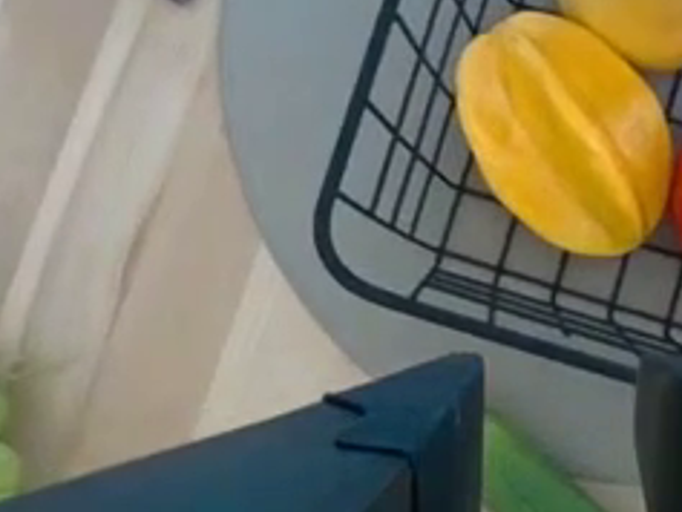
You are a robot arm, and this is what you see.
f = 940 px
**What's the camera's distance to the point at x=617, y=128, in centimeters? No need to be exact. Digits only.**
34

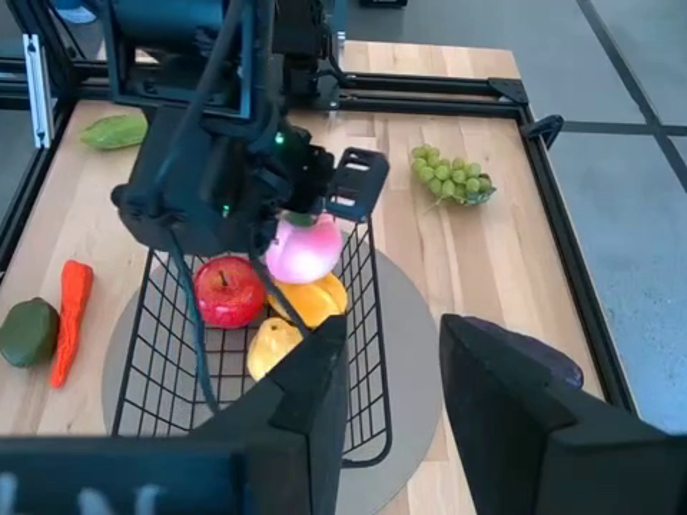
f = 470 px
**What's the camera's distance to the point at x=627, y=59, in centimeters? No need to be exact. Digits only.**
243

